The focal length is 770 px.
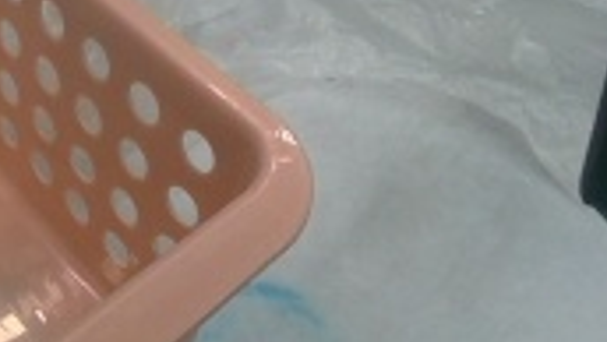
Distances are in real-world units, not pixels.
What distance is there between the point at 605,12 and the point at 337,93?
0.450 ft

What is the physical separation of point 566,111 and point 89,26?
0.191m

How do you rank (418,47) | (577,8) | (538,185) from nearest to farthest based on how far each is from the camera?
(538,185) → (418,47) → (577,8)

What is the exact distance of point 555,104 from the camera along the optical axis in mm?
285

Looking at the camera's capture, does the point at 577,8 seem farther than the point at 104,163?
Yes

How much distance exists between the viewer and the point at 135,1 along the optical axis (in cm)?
14.0

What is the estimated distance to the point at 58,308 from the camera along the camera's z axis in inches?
7.21

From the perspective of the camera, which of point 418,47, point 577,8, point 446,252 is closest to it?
point 446,252

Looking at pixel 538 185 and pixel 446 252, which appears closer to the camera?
pixel 446 252

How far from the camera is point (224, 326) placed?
0.631ft

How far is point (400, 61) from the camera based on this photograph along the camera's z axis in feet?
0.909

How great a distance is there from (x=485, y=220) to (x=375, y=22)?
8.9 centimetres

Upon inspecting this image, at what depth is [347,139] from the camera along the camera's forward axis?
0.246m

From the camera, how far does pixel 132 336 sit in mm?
98

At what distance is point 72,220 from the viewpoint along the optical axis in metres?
0.183

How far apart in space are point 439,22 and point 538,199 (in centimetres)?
8.2

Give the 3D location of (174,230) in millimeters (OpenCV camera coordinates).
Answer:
(-26, 12, 155)

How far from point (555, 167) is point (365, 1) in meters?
0.090

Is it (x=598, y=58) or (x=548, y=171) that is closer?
(x=548, y=171)

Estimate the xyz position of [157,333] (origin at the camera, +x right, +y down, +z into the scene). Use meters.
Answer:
(-0.019, 0.021, 0.099)

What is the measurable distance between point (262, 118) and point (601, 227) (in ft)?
0.513

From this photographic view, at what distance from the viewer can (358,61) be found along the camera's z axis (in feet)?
0.891

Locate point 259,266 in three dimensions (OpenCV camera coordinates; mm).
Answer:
(-7, 13, 111)
